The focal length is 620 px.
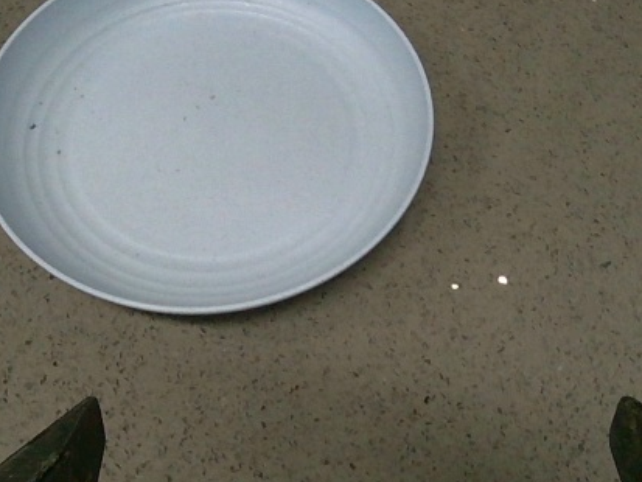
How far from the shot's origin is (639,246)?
0.311 meters

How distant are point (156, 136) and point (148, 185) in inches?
1.21

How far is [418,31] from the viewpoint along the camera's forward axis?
37.6cm

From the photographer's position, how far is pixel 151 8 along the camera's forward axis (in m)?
0.355

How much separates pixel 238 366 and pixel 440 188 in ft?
0.450

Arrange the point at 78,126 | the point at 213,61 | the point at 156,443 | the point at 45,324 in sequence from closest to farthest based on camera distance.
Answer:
1. the point at 156,443
2. the point at 45,324
3. the point at 78,126
4. the point at 213,61

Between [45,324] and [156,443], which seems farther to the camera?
[45,324]

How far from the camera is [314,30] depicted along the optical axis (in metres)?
0.356

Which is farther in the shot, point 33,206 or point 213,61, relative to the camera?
point 213,61

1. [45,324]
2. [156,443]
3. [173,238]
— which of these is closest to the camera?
[156,443]

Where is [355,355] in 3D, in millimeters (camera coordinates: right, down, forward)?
(15, 51, 272)

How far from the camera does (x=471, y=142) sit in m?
0.337

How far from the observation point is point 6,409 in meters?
0.249

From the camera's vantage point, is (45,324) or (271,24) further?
(271,24)

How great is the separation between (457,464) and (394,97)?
0.184 m

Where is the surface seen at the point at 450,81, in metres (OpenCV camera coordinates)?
(0.072, -0.090, 0.358)

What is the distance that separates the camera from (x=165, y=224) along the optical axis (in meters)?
0.294

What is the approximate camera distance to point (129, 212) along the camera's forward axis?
29.6 centimetres

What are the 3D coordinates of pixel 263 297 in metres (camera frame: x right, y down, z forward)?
(-0.024, 0.024, 0.257)

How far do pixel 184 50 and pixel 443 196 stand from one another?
6.48 inches

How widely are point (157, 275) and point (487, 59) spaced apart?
0.227 metres

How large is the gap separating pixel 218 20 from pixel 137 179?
11.5cm

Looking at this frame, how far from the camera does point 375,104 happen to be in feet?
1.088
